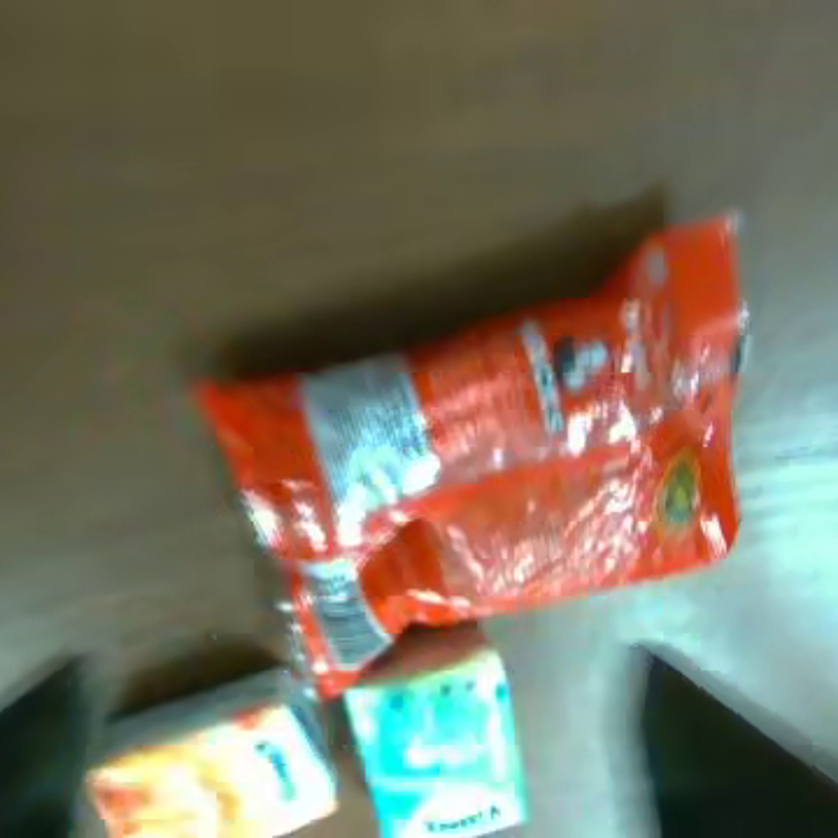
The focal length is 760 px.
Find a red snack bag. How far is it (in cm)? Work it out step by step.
Pixel: (487, 473)
Edges: (263, 541), (733, 384)
Size in pixels = √((733 - 263)² + (541 - 384)²) = 496 px
Actual size ≈ 14.9 cm
Depth = focal length × actual size / size in pixels = 760 × 14.9 / 496 = 22.8 cm
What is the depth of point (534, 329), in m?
0.216
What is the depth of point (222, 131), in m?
0.215
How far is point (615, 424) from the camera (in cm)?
22.1
